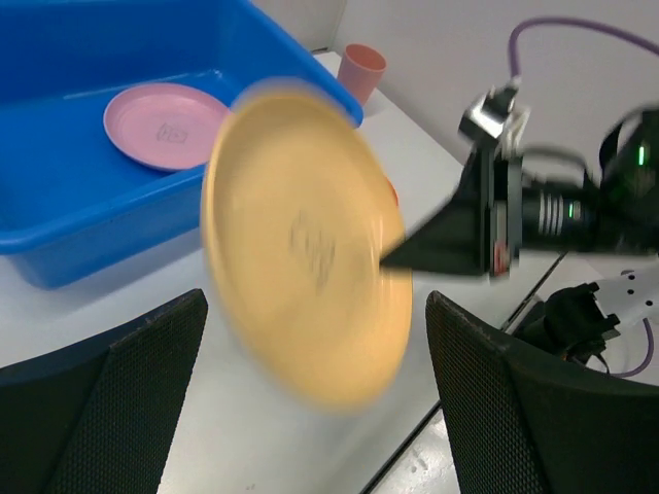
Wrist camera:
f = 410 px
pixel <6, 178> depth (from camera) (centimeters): 52
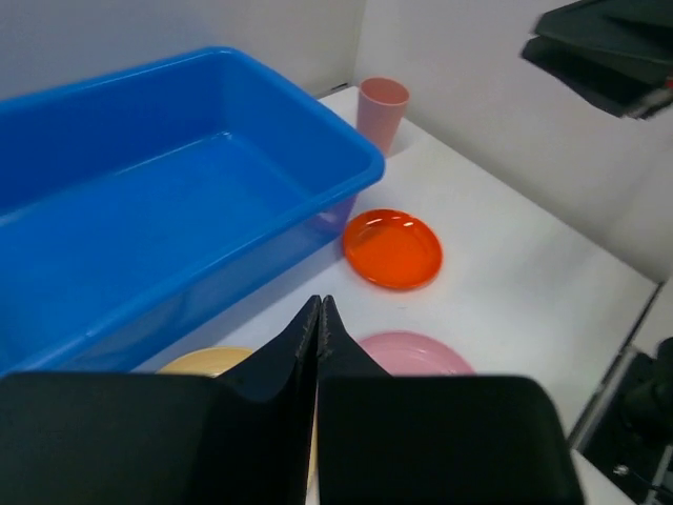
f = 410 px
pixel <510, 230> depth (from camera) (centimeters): 69
